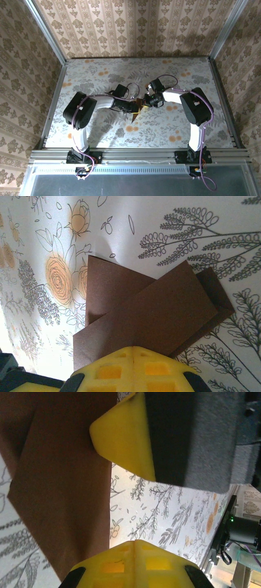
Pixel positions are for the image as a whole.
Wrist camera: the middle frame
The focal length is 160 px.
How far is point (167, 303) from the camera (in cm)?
7.1
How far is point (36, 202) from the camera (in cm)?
11.5
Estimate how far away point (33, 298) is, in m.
0.170
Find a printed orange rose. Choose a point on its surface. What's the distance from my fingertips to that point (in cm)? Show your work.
Where the fingertips would meet: pixel (133, 354), depth ≈ 9.3 cm
Printed orange rose: pixel (59, 280), depth ≈ 12.5 cm
Ahead = object depth − fingertip depth = 12.5 − 9.3 = 3.2 cm
Right of the fingertips ≈ -5.8 cm
Down from the fingertips ≈ -4.7 cm
Straight-line distance = √(ahead² + right² + down²) = √(3.2² + (-5.8)² + (-4.7)²) = 8.1 cm
